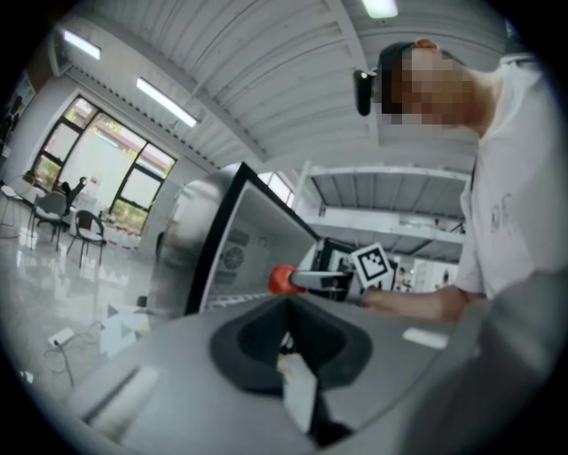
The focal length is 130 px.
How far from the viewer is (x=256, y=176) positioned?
223 mm

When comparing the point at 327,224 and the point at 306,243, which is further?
the point at 327,224

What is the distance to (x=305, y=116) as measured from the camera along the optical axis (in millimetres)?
1483

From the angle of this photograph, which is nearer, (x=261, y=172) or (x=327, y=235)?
(x=327, y=235)

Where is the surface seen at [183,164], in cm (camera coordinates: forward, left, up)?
(268.2, 254.0, 155.9)

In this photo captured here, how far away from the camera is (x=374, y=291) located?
20.4 centimetres

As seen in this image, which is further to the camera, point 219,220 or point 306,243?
point 306,243

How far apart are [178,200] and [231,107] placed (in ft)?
6.967

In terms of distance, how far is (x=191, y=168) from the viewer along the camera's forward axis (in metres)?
2.861

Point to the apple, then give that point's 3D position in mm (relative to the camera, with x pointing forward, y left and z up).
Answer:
(280, 279), at (246, 8, -100)

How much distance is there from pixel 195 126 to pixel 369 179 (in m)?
3.098

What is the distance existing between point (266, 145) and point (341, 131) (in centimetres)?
131.3

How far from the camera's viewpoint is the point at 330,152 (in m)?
1.760

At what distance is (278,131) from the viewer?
6.045ft

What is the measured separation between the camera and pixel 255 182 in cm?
22.3

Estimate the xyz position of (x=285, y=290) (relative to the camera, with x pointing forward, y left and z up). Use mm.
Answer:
(238, 0, -118)

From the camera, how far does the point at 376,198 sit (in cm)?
107.8

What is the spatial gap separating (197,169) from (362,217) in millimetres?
3845
